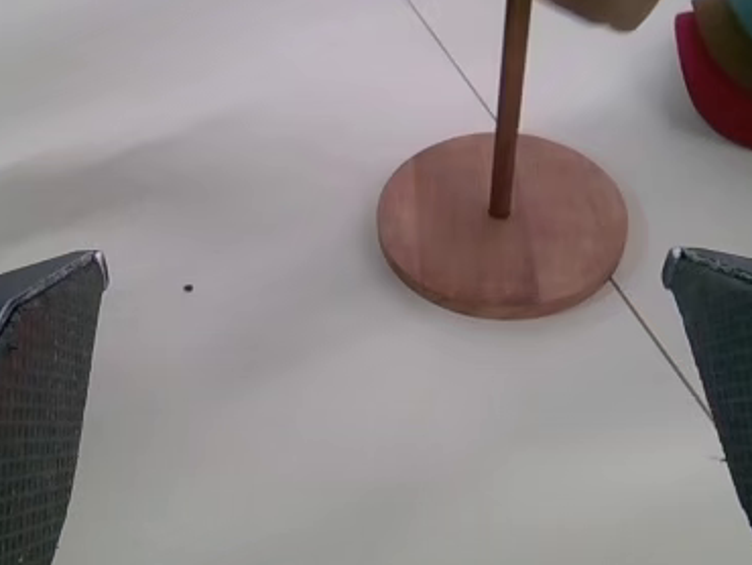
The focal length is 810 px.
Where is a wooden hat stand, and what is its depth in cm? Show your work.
Location: (507, 230)
Opposite edges: (463, 136), (624, 239)
Size in pixels = √((624 - 463)² + (239 - 136)²) = 191 px
True size ≈ 11.5 cm
Depth = focal length × true size / size in pixels = 810 × 11.5 / 191 = 48.8 cm
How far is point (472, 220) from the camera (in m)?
0.458
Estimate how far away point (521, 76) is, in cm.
39.2
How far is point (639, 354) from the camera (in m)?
0.391
